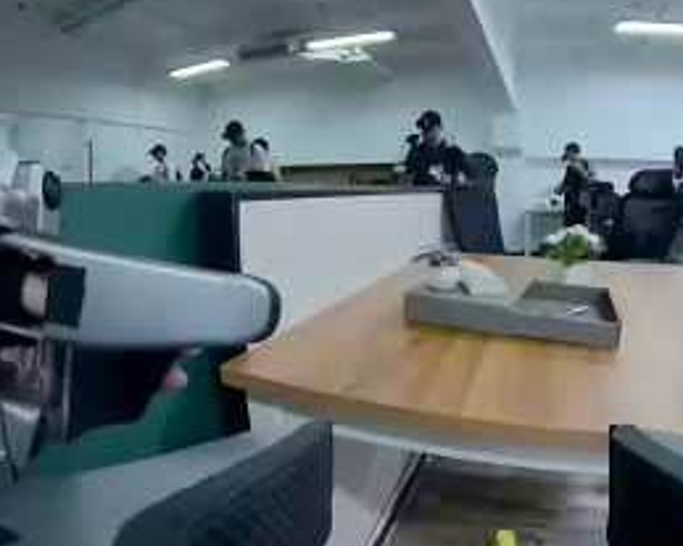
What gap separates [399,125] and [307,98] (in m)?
1.519

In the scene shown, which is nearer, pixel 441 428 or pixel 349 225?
pixel 441 428

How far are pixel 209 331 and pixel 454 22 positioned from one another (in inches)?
113.15

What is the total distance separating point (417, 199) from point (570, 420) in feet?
3.082

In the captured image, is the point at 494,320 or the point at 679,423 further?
the point at 494,320

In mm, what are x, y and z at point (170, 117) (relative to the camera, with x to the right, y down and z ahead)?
(-2819, -2382, 6208)

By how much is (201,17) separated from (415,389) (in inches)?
231.65

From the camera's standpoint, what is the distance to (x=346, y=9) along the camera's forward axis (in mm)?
4442

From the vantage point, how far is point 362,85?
17.956 feet

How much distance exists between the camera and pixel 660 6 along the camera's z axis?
3.104 metres

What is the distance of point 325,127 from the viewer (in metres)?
5.793

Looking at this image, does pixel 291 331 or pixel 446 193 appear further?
pixel 446 193

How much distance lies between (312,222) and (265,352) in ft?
0.757

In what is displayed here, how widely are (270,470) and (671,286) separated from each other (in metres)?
1.043

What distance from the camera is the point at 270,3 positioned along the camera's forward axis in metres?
4.433

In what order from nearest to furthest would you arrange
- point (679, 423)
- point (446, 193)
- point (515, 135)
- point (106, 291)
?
point (106, 291)
point (679, 423)
point (446, 193)
point (515, 135)

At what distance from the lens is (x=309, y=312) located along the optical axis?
69.8 centimetres

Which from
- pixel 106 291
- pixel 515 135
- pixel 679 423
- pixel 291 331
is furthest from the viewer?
pixel 515 135

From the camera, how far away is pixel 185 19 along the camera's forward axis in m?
4.864

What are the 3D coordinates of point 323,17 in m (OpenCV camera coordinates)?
(-0.396, -3.287, 4.721)

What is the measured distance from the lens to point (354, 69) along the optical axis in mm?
5488

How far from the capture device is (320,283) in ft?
2.365

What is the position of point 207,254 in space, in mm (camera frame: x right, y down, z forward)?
(-181, -23, 553)
